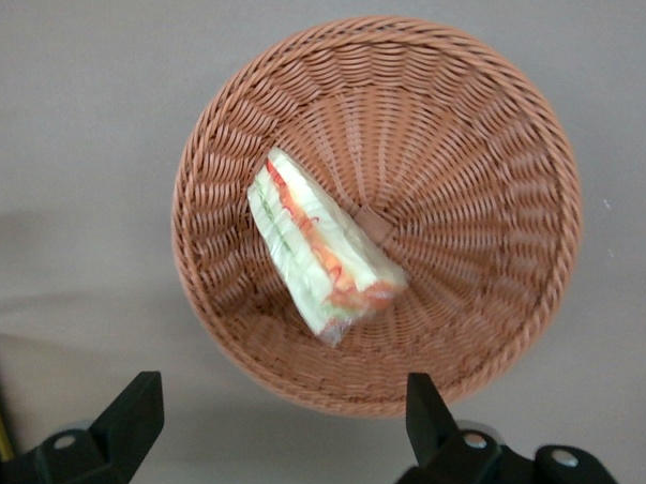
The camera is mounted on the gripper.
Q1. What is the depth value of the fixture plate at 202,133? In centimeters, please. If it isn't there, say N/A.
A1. N/A

Q2. Give me the range from the camera to the round brown woven basket at 487,145. In centimeters, please. If it isn't there, say N/A.
A2. 31.6

